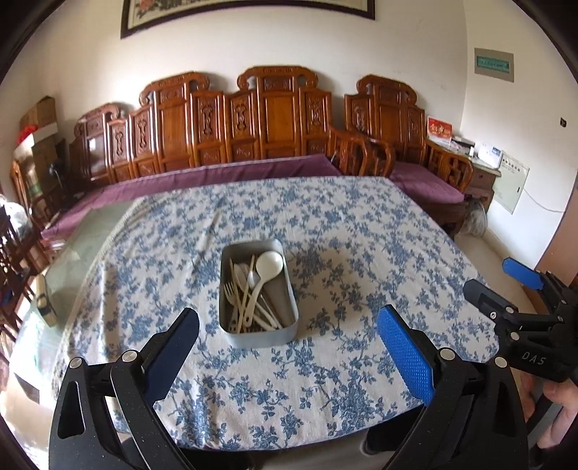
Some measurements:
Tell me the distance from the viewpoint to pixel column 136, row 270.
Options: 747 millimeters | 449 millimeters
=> 449 millimeters
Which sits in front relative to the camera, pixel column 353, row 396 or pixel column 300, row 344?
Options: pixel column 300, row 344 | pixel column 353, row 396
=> pixel column 353, row 396
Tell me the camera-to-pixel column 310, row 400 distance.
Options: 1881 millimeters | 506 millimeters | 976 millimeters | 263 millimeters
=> 263 millimeters
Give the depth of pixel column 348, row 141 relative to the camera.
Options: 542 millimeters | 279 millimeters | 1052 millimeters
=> 1052 millimeters
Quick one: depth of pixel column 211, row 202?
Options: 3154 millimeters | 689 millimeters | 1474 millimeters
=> 689 millimeters
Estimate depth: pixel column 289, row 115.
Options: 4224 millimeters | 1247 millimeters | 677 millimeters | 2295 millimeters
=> 1247 millimeters
